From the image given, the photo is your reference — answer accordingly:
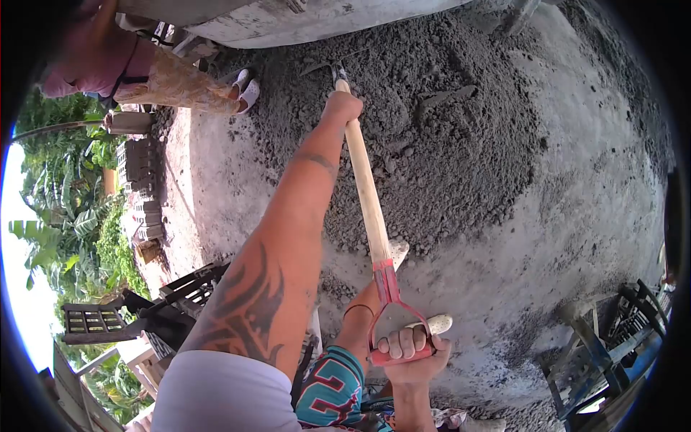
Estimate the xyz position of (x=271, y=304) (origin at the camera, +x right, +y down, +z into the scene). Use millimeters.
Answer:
(-58, 65, 166)

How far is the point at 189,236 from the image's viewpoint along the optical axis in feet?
5.598

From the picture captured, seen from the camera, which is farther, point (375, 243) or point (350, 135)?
point (350, 135)

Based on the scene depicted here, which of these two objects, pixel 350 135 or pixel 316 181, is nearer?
pixel 316 181

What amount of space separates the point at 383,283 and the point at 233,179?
4.323 ft

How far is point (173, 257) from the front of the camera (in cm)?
192.7

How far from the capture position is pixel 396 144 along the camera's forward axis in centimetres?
67.9

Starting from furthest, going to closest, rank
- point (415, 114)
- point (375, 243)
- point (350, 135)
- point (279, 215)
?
point (415, 114), point (350, 135), point (375, 243), point (279, 215)

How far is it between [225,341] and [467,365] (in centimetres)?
163.8

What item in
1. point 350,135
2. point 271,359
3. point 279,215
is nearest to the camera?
point 271,359

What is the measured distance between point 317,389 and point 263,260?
0.439m

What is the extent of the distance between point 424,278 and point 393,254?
0.231 meters

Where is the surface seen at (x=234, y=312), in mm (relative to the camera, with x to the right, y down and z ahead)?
(-84, 69, 148)

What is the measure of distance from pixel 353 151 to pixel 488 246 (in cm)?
89.0

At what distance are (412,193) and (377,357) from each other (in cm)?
64.5

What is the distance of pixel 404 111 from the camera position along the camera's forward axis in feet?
1.963

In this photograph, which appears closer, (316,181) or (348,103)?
(316,181)

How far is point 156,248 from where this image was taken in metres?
2.104

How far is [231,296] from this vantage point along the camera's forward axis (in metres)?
0.160

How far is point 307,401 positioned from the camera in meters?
0.400

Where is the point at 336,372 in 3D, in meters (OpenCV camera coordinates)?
(-0.018, 0.383, 0.483)

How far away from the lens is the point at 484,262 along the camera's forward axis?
0.951 m

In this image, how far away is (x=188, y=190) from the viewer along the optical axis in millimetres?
1590
